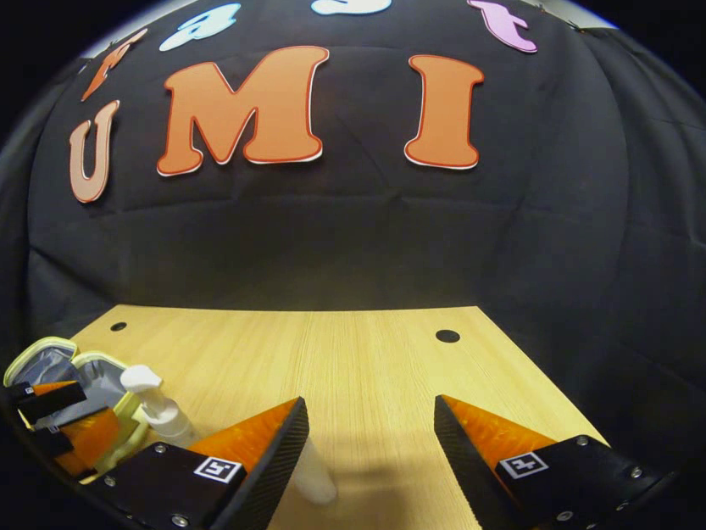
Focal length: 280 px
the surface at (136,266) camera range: 0.551 metres.
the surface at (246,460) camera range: 0.073 metres.
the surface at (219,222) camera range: 0.525 metres.
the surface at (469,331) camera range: 0.551 metres.
